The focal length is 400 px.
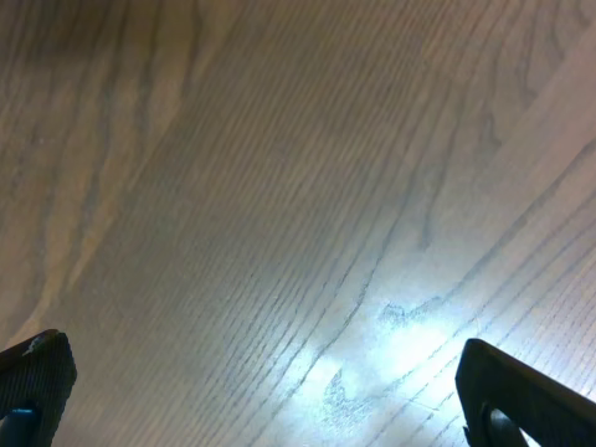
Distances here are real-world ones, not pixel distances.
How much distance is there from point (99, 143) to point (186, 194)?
0.197 ft

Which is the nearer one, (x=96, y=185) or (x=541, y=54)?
(x=96, y=185)

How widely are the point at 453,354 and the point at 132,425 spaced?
223 millimetres

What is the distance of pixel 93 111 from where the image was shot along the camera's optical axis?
0.749 ft

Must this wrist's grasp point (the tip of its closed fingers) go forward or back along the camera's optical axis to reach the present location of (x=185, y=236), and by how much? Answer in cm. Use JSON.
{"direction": "forward", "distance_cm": 15.3}

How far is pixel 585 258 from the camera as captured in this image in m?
0.282

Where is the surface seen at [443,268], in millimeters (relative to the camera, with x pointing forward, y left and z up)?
(271, -94, -29)

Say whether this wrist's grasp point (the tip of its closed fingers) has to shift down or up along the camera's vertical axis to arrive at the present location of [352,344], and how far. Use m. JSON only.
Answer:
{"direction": "down", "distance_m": 0.046}

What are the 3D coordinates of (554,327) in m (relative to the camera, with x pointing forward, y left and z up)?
(0.288, -0.172, -0.070)

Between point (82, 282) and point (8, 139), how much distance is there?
0.319ft

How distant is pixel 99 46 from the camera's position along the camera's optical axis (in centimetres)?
22.3

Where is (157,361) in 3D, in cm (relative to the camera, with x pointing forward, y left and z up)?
(25.8, 9.3, -9.1)

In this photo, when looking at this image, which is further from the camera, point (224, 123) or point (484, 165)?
point (484, 165)

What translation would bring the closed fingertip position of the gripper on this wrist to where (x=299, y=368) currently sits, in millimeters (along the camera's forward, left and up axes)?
(176, -10, -62)

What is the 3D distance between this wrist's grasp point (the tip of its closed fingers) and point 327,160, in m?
0.174

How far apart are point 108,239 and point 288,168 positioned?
120 mm

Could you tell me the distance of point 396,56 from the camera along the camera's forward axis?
9.67 inches

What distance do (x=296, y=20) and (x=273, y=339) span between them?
0.649 ft

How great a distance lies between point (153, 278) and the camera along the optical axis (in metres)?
0.249

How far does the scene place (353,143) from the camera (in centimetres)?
25.1

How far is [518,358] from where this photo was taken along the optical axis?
0.289m

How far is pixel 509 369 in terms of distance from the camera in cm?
8.1

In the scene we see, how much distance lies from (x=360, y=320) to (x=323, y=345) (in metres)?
0.030

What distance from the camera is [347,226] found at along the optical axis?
10.19 inches

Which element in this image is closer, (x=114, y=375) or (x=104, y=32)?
(x=104, y=32)
